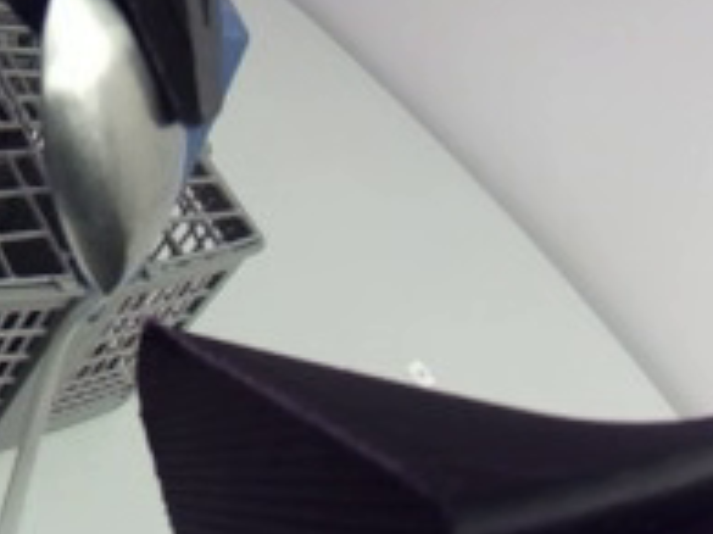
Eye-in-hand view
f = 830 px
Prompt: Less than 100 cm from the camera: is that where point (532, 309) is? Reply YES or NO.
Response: YES.

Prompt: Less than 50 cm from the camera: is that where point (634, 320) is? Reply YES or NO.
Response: NO.

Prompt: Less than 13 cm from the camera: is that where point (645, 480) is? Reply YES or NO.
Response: YES.

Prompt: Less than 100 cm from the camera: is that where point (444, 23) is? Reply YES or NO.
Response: YES.

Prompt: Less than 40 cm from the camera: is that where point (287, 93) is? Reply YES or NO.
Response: NO.

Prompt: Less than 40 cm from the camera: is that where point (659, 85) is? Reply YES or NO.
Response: NO.

